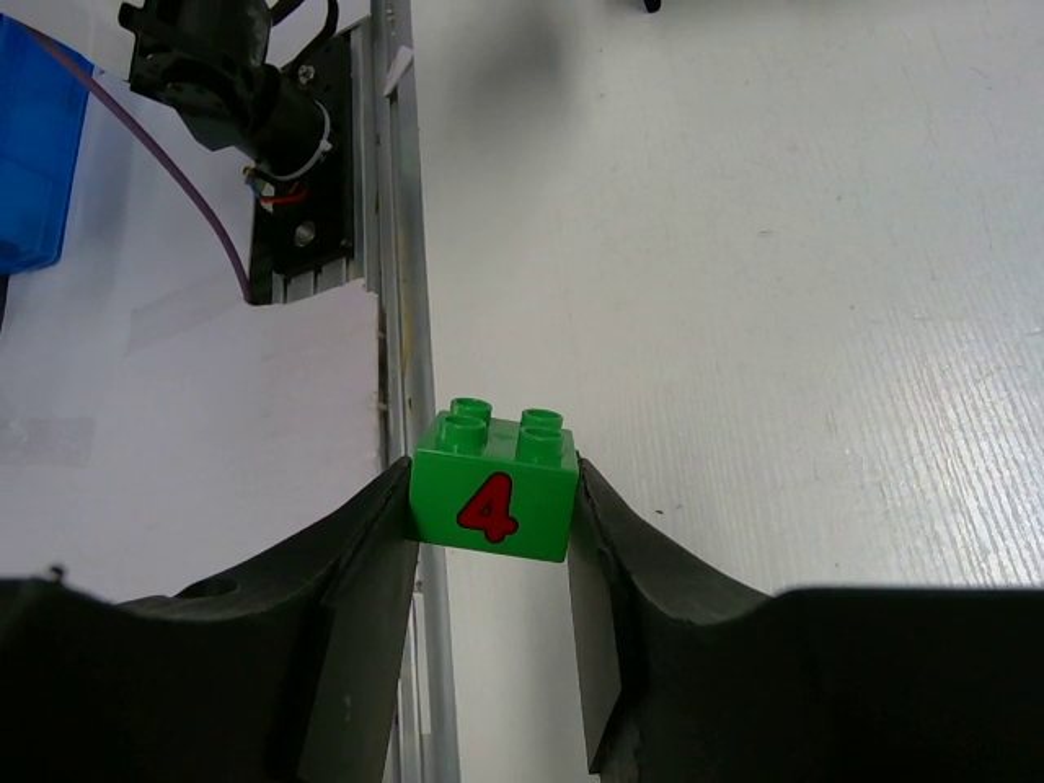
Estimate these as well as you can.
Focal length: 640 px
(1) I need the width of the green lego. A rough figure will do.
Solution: 3 cm.
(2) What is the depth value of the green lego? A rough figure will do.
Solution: 12 cm.
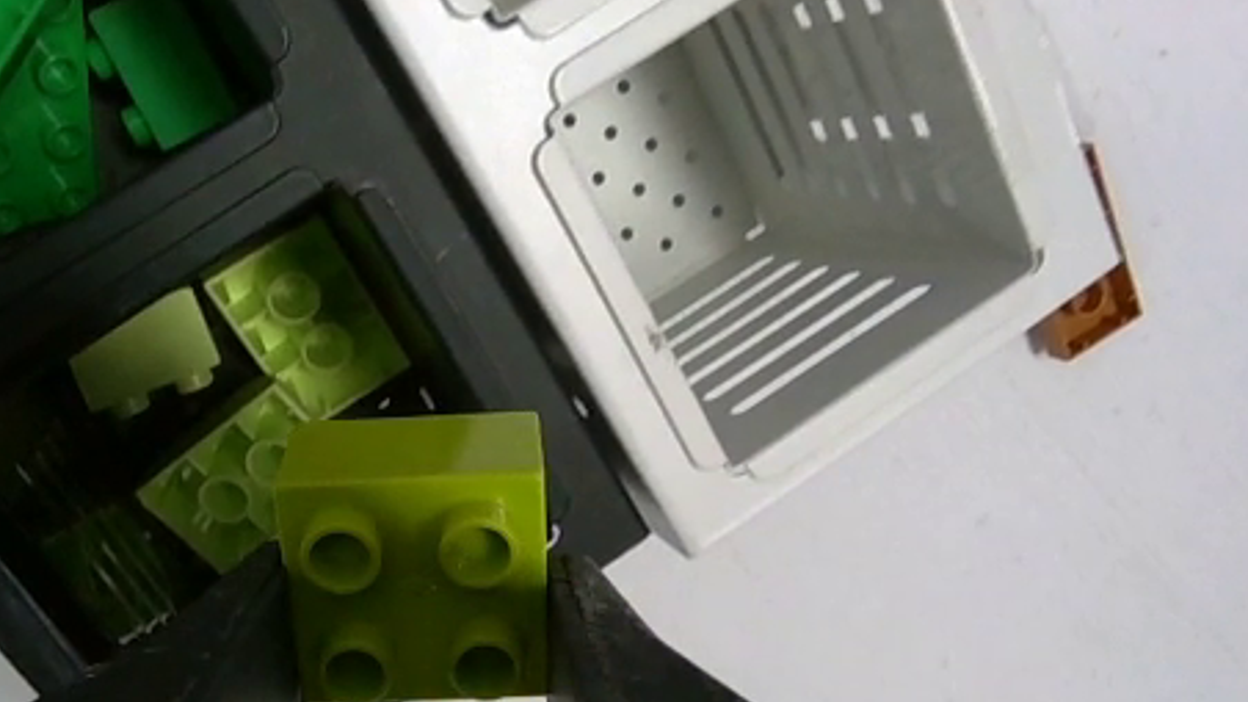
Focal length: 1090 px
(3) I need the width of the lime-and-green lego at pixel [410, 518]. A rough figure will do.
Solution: 3 cm.
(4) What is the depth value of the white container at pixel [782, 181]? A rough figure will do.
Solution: 29 cm.
